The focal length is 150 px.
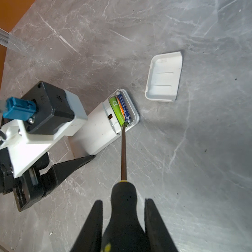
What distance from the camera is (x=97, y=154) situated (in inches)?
9.65

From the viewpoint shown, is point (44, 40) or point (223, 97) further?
point (44, 40)

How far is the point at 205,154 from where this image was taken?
15.8cm

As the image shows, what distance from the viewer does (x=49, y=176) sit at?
0.585 ft

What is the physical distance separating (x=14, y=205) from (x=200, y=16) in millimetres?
520

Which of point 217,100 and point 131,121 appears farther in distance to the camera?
point 131,121

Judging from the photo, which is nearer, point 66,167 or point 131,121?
point 66,167

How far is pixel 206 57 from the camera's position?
169mm

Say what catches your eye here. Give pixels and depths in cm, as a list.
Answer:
- white battery cover (164, 77): 19.3 cm
- green battery (115, 108): 20.8 cm
- screwdriver (124, 153): 14.4 cm

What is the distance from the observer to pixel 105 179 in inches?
8.98

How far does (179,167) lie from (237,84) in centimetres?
9.7

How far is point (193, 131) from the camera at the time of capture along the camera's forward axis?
0.17 metres

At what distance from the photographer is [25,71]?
1.539 ft

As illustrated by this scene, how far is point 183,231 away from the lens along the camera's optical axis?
16.1 centimetres

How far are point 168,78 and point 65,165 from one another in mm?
161

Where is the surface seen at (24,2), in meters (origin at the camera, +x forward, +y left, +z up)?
(0.524, 0.361, 0.413)

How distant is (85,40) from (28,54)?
291mm

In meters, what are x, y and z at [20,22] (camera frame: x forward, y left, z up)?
(0.577, 0.411, 0.378)
